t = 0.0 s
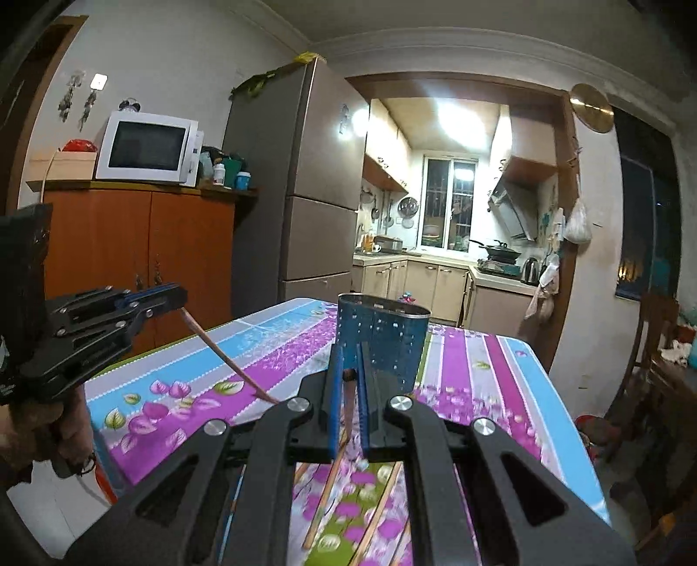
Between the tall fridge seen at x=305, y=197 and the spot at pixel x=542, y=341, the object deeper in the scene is the spot at pixel x=542, y=341.
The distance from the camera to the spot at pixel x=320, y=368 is 46.9 cm.
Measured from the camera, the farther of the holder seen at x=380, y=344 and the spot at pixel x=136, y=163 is the spot at pixel x=136, y=163.
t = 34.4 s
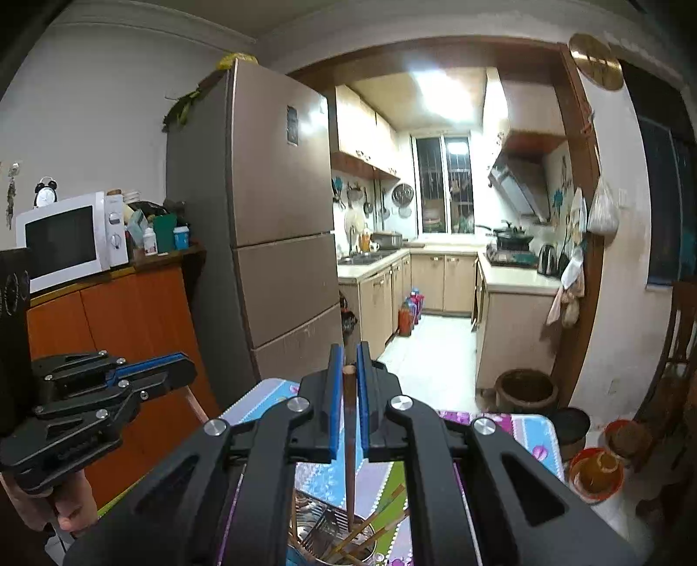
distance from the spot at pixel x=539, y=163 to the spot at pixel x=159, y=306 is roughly 244.5 cm
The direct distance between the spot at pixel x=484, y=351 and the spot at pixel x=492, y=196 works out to 221.2 cm.
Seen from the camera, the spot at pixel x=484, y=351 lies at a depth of 145.3 cm.
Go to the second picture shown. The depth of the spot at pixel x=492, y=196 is 278.3 cm.
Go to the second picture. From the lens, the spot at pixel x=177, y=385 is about 12.7 cm away.
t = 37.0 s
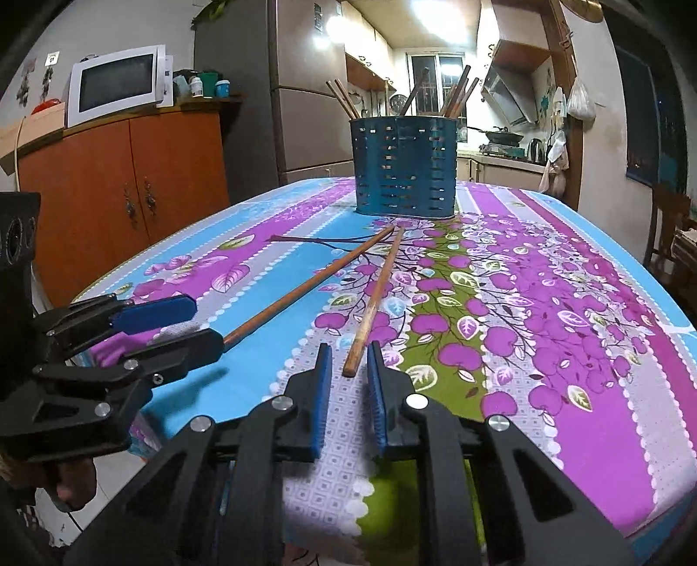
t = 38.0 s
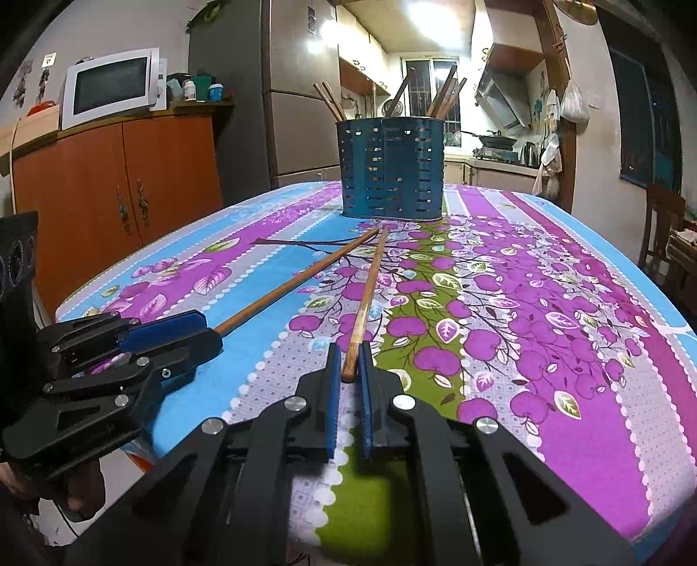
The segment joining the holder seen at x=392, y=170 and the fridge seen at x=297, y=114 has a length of 86.6 cm.
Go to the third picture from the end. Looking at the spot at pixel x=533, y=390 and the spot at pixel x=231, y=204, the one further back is the spot at pixel x=533, y=390.
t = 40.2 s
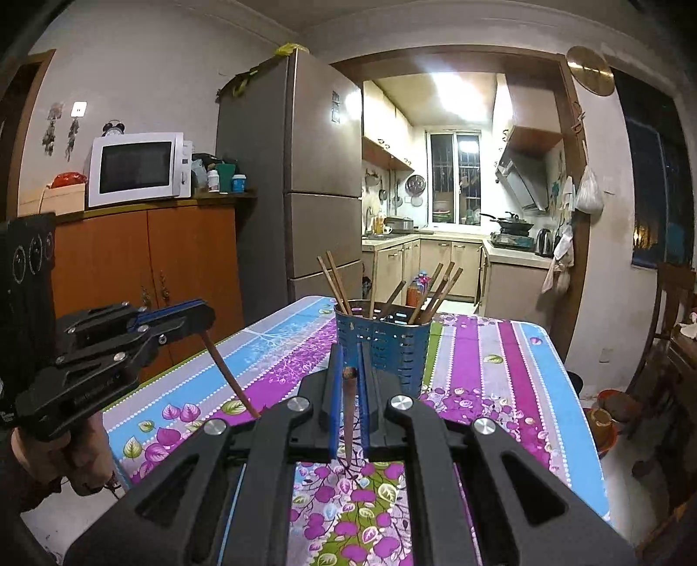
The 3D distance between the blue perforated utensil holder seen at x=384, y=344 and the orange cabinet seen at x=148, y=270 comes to 82.2 cm.
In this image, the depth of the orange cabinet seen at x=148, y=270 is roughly 71.9 cm.
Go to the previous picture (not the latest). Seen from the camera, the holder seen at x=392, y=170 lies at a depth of 31.8 cm.
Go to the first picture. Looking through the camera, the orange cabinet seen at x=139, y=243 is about 67.4 cm away.
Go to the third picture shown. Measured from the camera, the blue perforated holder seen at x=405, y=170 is 31.9 cm away.
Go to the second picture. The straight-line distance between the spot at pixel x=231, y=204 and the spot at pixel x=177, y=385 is 74.2 cm.
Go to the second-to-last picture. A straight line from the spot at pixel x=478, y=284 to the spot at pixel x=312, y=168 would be 108.0 cm long.
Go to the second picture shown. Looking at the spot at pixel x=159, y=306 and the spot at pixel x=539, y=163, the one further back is the spot at pixel x=539, y=163.
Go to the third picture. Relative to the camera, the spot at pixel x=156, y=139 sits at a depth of 60.9 cm.
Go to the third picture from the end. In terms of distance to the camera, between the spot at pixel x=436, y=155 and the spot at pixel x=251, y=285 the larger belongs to the spot at pixel x=436, y=155.
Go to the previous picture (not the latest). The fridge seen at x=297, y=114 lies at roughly 91.5 cm from the camera.
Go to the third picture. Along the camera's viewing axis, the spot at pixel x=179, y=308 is 14.8 cm out.
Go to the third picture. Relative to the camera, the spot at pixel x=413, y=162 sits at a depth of 30.9 cm.
